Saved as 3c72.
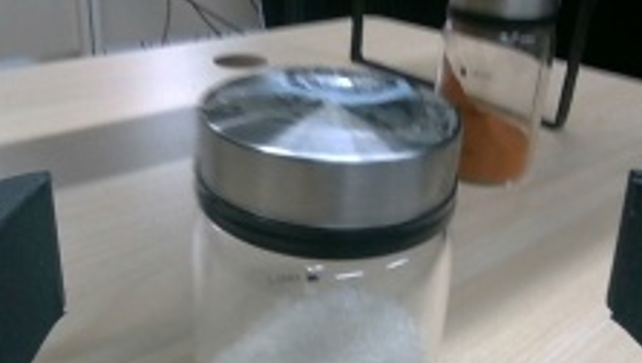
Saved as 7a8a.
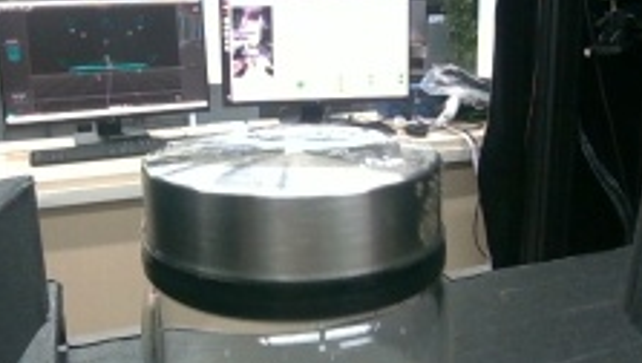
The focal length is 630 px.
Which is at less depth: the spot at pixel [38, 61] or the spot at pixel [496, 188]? the spot at pixel [496, 188]
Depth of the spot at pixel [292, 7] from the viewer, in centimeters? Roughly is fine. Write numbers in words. two hundred centimetres
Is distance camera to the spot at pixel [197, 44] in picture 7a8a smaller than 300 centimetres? yes
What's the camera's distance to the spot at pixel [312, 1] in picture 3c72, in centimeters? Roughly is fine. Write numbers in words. one hundred forty-seven centimetres
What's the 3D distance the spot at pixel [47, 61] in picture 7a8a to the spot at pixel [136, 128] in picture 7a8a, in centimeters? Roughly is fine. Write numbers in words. thirty-two centimetres
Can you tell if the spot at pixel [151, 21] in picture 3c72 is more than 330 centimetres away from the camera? no
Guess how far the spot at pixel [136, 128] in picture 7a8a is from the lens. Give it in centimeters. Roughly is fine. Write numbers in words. one hundred eighty-seven centimetres
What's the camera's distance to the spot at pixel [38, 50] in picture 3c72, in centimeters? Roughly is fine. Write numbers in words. one hundred forty-five centimetres
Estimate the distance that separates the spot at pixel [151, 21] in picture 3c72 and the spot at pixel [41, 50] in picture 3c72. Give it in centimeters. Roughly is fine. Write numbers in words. twenty-nine centimetres
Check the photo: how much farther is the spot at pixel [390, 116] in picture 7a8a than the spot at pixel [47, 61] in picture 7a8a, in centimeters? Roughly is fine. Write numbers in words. thirty-two centimetres
